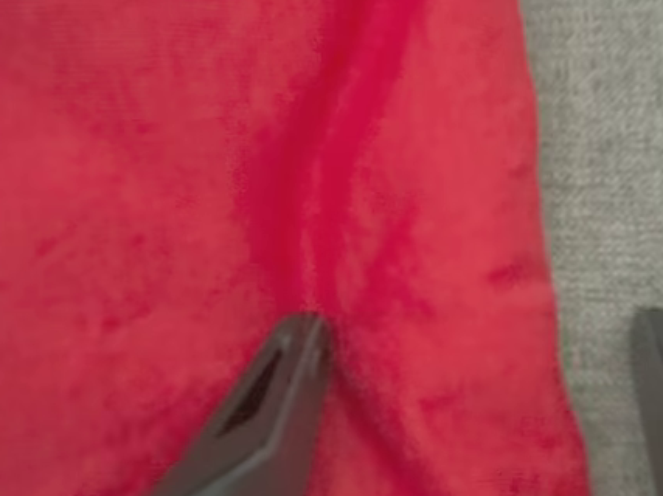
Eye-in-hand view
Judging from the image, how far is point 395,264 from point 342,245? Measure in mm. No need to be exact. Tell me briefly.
Approximately 9mm.
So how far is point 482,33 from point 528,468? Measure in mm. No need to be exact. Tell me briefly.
Roughly 57mm in a straight line.
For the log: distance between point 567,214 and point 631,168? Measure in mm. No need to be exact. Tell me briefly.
Around 11mm, point to point.
